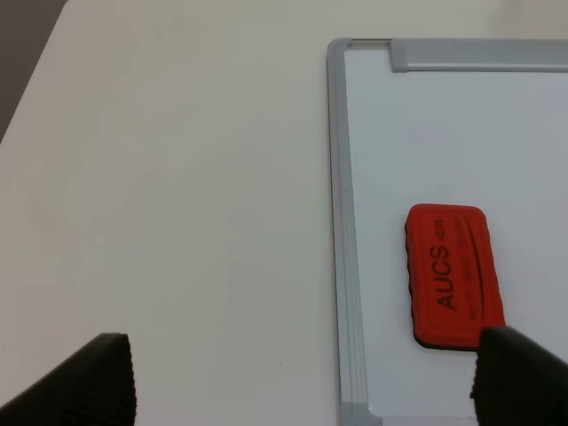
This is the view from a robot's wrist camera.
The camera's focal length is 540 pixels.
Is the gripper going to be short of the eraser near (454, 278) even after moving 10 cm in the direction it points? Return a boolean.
true
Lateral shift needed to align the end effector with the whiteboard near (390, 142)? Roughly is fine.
9 cm to the right
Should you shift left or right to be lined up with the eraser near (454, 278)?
right
